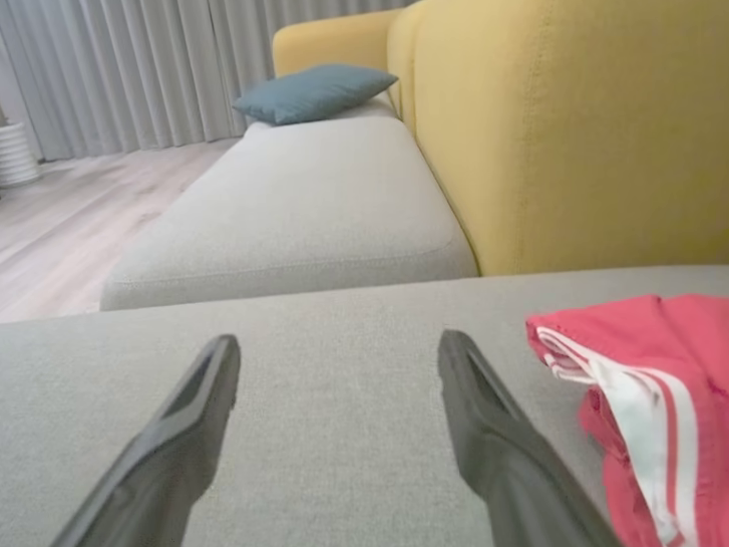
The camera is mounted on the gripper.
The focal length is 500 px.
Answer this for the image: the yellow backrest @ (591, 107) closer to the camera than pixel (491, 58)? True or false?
true
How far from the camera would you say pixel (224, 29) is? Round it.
354 cm
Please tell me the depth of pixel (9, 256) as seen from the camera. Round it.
189 cm
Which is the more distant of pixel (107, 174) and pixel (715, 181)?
pixel (107, 174)
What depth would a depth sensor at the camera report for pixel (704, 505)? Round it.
20 cm
